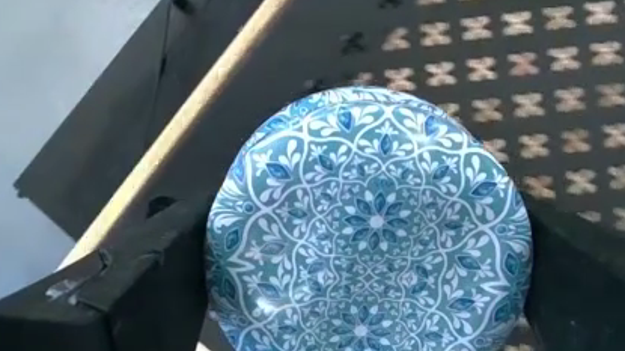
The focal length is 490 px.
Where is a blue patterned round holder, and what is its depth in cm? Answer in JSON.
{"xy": [369, 237], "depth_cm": 8.1}
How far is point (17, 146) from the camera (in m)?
1.139
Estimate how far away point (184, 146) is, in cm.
24.8
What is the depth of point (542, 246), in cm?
8.7
